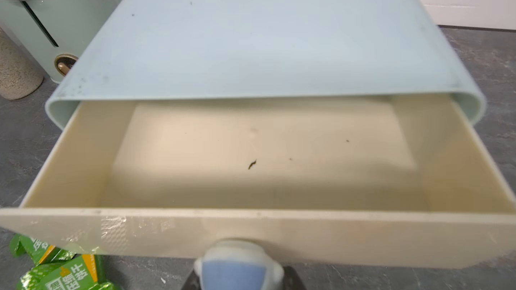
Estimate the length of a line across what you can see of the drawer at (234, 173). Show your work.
Actual size ≈ 17.3 cm
Endpoints: (42, 167), (506, 183)
Size in the image = √((506 - 42)² + (183 - 167)²) = 464 px
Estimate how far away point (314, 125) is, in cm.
13.7
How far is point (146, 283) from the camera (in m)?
0.208
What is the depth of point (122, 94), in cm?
9.9
